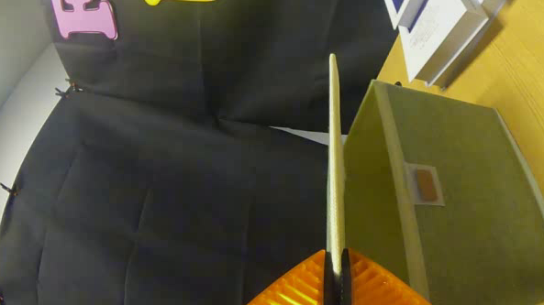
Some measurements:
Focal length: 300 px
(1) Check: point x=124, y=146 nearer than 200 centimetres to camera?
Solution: yes
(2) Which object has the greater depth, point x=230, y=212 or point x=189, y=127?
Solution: point x=189, y=127
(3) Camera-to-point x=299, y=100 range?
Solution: 99.0 centimetres
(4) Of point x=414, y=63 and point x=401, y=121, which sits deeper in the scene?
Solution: point x=414, y=63
